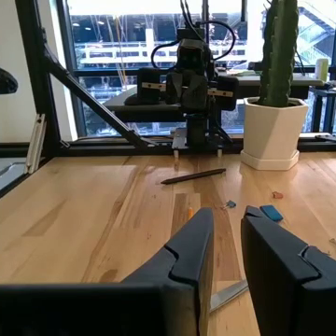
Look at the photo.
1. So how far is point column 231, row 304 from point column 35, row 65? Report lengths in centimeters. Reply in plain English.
Straight-line distance, point column 231, row 304 to point column 35, row 65: 66.8 centimeters.
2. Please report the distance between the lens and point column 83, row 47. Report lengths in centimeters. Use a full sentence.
The range from the camera to point column 83, row 47 is 338.6 centimeters.
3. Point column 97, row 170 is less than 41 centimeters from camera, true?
no
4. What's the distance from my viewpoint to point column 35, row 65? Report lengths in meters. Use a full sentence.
Seen from the camera, point column 35, row 65 lies at a depth of 0.724 meters.
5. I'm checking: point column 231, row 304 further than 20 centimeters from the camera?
yes
